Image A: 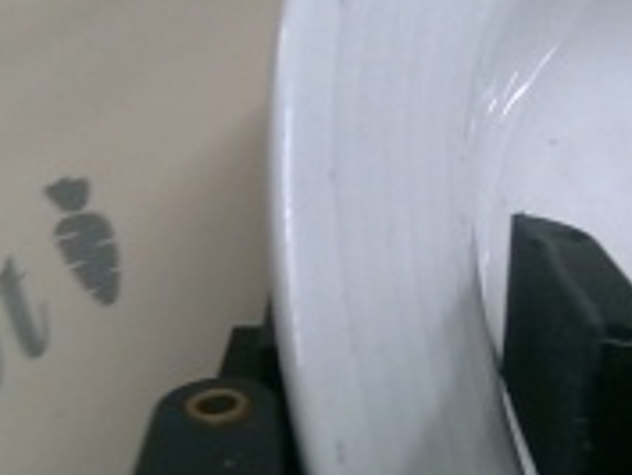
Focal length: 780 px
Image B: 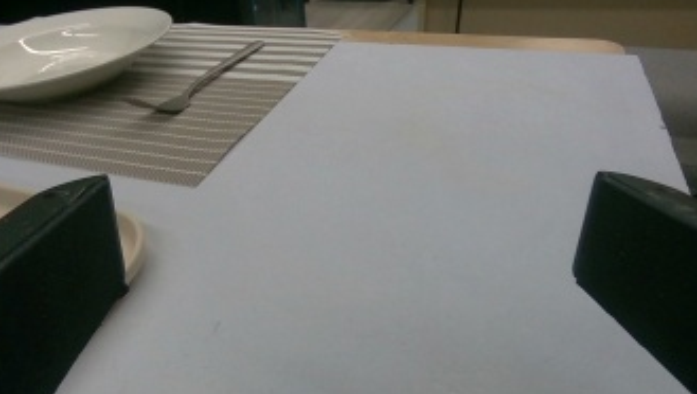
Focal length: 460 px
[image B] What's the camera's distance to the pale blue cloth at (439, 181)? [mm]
About 250 mm
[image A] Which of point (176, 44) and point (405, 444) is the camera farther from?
Point (176, 44)
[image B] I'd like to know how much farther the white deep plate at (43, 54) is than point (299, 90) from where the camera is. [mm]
About 74 mm
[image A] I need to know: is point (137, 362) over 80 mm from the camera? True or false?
True
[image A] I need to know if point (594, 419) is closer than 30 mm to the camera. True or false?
False
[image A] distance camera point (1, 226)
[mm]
About 113 mm
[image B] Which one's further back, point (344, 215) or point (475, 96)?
Point (475, 96)
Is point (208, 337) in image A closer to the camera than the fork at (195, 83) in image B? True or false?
True
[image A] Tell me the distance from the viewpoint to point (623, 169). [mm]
About 153 mm
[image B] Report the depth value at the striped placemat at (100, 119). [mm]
About 334 mm
